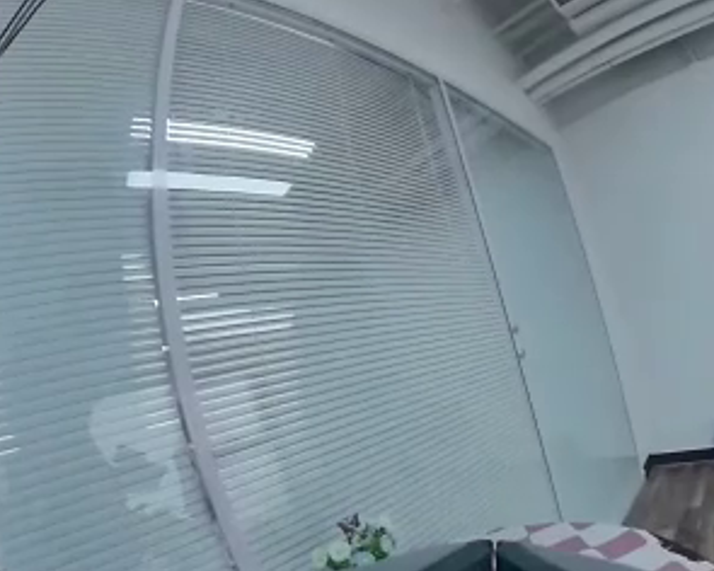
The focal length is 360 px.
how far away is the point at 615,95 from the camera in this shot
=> 2.11 meters
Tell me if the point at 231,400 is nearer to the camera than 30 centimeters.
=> no
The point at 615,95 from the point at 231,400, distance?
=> 2.92 meters
